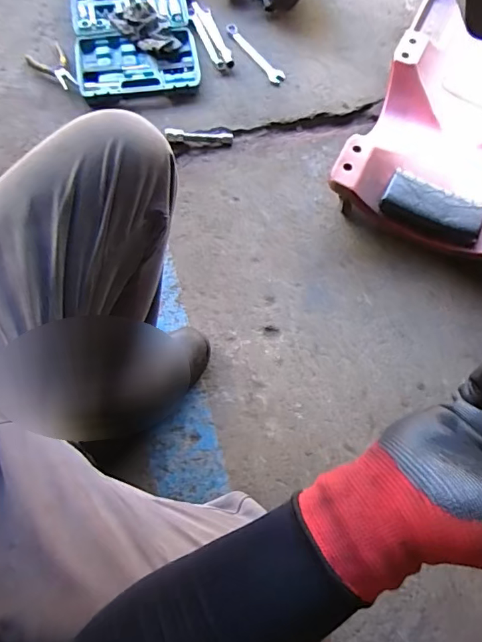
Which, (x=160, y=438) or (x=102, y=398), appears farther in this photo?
(x=160, y=438)

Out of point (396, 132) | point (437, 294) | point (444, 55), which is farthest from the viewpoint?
point (444, 55)

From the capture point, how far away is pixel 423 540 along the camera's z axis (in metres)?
0.21

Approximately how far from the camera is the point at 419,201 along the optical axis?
35.67 inches

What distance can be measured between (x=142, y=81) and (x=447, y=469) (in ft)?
3.80

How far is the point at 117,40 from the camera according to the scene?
46.84 inches

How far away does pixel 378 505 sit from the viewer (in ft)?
0.76

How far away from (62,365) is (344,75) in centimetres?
97.6

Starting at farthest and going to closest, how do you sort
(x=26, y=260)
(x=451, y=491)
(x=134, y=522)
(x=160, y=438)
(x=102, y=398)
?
(x=160, y=438), (x=102, y=398), (x=26, y=260), (x=134, y=522), (x=451, y=491)

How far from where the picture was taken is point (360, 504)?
237 mm

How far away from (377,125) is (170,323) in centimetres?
66.4

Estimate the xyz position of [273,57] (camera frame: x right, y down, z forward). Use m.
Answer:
(0.085, -0.659, 1.224)

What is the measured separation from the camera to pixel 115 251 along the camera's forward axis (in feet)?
1.76

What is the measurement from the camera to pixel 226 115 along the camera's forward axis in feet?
3.65

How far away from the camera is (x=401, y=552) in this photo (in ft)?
0.72

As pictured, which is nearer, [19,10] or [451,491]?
[451,491]

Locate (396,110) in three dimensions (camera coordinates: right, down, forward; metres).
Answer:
(0.355, -0.477, 1.084)

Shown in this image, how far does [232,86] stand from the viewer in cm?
116.2

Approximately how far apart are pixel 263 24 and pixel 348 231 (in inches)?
25.98

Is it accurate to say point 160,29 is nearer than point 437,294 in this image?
No

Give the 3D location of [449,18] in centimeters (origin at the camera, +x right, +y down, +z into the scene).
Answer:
(52.0, -74.8, 119.1)

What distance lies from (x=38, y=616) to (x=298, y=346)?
2.069 ft

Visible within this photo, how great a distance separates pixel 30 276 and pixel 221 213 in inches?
23.11
